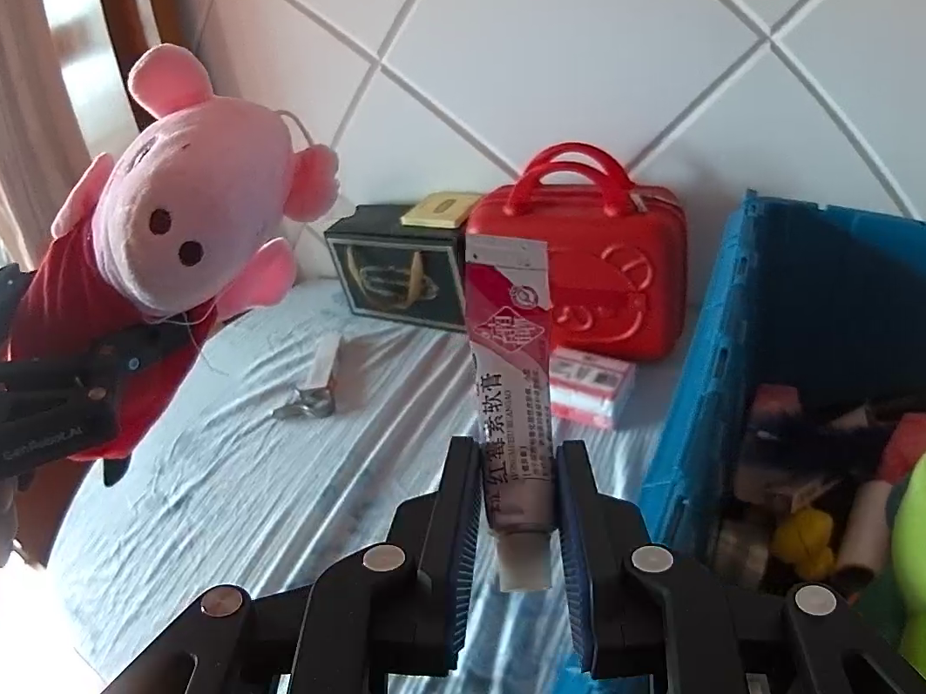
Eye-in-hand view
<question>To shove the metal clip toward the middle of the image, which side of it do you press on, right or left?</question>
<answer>left</answer>
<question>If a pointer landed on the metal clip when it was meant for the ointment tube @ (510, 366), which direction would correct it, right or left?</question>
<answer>right</answer>
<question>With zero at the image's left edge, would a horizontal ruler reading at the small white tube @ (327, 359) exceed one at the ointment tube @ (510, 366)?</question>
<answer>no</answer>
